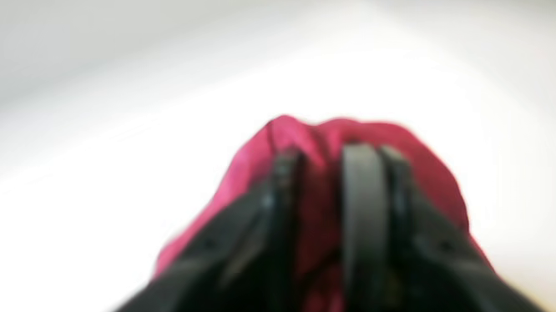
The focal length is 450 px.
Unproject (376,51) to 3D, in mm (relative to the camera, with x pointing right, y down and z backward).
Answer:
(108, -113, -499)

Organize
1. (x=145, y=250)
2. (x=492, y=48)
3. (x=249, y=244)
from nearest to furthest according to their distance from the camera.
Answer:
(x=249, y=244) < (x=145, y=250) < (x=492, y=48)

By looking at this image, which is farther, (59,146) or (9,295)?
(59,146)

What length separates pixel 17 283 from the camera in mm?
381

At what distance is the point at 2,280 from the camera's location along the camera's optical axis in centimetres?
38.9

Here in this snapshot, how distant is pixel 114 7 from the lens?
52.4 cm

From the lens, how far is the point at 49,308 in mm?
354

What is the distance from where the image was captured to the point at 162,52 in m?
0.57

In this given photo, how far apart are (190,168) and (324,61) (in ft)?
0.62

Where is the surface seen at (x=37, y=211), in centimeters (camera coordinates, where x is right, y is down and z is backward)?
(-21.7, 5.3, -43.7)

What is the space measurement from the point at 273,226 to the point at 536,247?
0.923ft

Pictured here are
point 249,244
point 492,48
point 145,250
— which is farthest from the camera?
point 492,48

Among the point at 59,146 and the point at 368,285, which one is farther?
the point at 59,146

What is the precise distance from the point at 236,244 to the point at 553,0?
0.57 meters

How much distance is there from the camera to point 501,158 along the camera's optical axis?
1.187 feet

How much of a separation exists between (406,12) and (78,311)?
0.46 meters

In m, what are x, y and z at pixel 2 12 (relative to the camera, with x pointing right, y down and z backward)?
(-0.265, -0.138, -0.491)

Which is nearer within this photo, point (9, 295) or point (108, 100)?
point (9, 295)

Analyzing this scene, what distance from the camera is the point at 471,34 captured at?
1.614 ft

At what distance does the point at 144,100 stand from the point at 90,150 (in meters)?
0.08

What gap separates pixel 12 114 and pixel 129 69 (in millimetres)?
138

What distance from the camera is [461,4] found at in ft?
1.75

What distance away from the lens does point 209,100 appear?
0.49 metres
